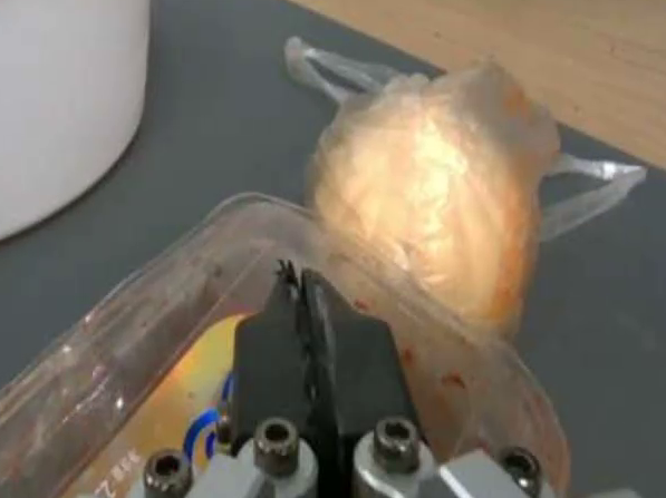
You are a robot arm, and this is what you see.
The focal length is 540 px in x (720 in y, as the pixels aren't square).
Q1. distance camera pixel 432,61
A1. Its depth is about 0.354 m.

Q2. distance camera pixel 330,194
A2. Its depth is about 0.182 m.

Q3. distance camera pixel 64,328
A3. Its depth is about 0.175 m.

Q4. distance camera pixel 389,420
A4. Its depth is about 0.096 m.

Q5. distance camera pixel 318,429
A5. Its depth is about 0.101 m.

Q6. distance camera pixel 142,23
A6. Its depth is about 0.226 m.

